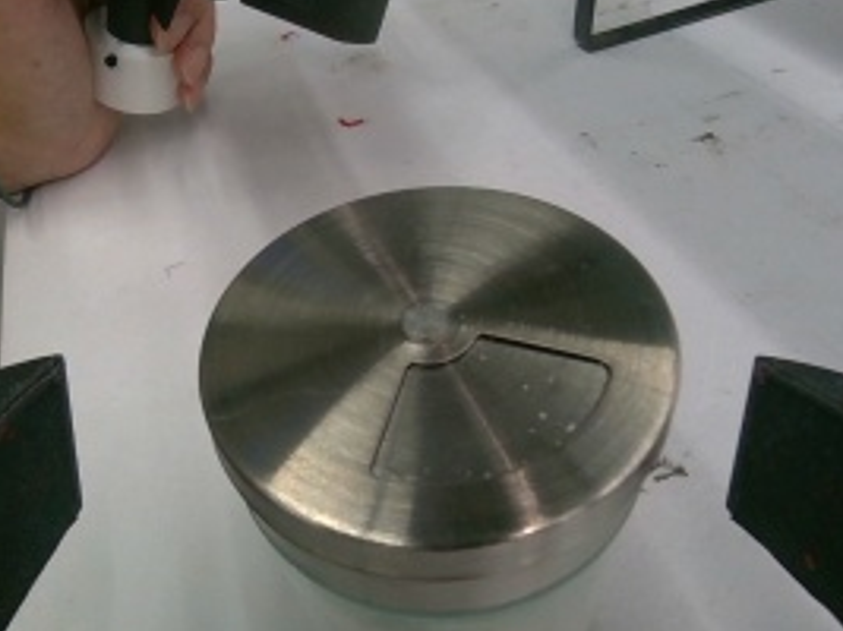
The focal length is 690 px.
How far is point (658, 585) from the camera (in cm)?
14.9
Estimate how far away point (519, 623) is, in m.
0.073
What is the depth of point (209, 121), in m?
0.310
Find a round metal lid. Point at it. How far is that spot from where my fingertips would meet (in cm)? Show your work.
Where the fingertips would meet: at (391, 380), depth ≈ 11.2 cm
Round metal lid: at (437, 364), depth ≈ 6.8 cm
Ahead = object depth - fingertip depth = 6.8 - 11.2 = -4.4 cm
Right of the fingertips ≈ 0.1 cm
Down from the fingertips ≈ -0.4 cm
Straight-line distance = √(ahead² + right² + down²) = √((-4.4)² + 0.1² + (-0.4)²) = 4.4 cm
